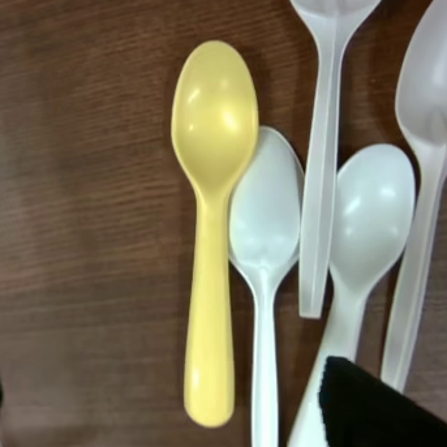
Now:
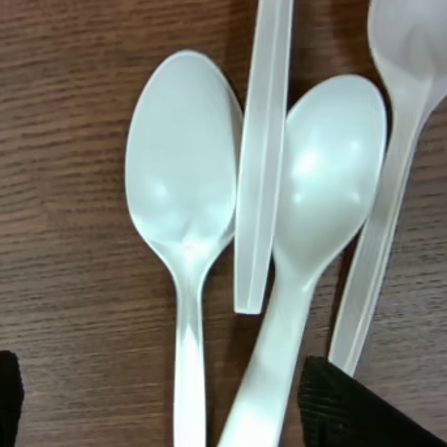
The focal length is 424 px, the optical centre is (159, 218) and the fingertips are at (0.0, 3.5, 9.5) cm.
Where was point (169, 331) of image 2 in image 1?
[248, 337]
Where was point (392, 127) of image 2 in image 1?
[420, 180]
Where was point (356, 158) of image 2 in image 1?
[392, 203]
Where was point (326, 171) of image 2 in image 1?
[370, 212]
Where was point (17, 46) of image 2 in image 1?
[146, 128]
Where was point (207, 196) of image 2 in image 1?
[278, 229]
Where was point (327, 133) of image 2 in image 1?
[369, 185]
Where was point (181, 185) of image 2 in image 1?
[258, 221]
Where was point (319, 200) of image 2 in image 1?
[366, 233]
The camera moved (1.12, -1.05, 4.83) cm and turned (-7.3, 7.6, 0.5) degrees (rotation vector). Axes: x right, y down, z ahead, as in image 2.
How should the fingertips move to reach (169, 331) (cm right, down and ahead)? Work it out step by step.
Same point in image 1: (248, 337)
Lens distortion: small
Without the rotation = (248, 337) rotated by (7.3, -7.6, -0.5) degrees = (190, 278)
Shift in y = 278 - 331 = -53 px
Pixels from centre = 278 - 218 = 60 px
Depth = (focal length * move down - pixels from centre * move ahead) / shift = (424 * (-1.05) - 60 * 4.83) / (-53) = (-445.2 - 289.8) / (-53) = -735 / (-53) = 13.9 cm
Right of the camera = (x - centre x) * depth / focal length = (169 - 159) * 13.9 / 424 = 0.3 cm
Down from the camera = (y - centre y) * depth / focal length = (331 - 218) * 13.9 / 424 = 3.7 cm
From the fingertips = (right, down, depth) - fingertips = (0.3, 3.7, 13.9) - (0.0, 3.5, 9.5) = (0.3, 0.2, 4.4) cm
If I closed now, would that point be between the fingertips? no
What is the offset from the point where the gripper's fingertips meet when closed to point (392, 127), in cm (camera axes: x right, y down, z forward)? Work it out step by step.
Same point in image 1: (420, 180)
Lens distortion: small
Without the rotation = (420, 180) rotated by (7.3, -7.6, -0.5) degrees = (351, 127)
Shift in x = 351 - 392 = -41 px
Pixels from centre = 351 - 159 = 192 px
Depth = (focal length * move right - pixels from centre * move ahead) / shift = (424 * 1.12 - 192 * 4.83) / (-41) = (474.88 - 927.36) / (-41) = -452.48 / (-41) = 11.0 cm
Right of the camera = (x - centre x) * depth / focal length = (392 - 159) * 11.0 / 424 = 6.0 cm
Down from the camera = (y - centre y) * depth / focal length = (127 - 218) * 11.0 / 424 = -2.4 cm
From the fingertips = (right, down, depth) - fingertips = (6.0, -2.4, 11.0) - (0.0, 3.5, 9.5) = (6.0, -5.9, 1.5) cm
If I closed now, would that point be between the fingertips? no
